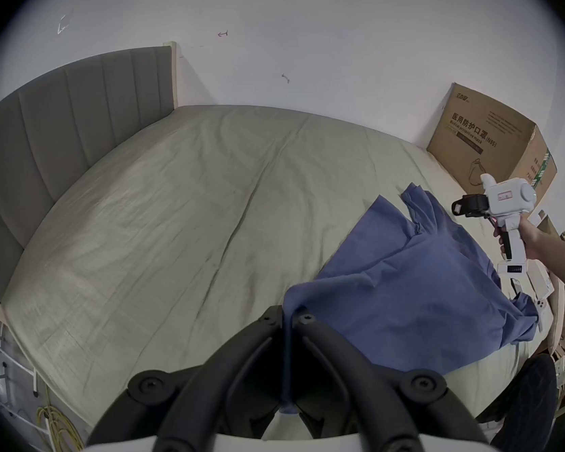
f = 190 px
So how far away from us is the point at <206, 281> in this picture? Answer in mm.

~230 millimeters

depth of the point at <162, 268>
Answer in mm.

~231 millimeters

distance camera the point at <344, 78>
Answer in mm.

~730 millimeters

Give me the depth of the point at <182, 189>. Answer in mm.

~346 millimeters

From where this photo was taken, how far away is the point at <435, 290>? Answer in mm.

~228 millimeters

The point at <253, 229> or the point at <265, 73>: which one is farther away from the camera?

the point at <265, 73>

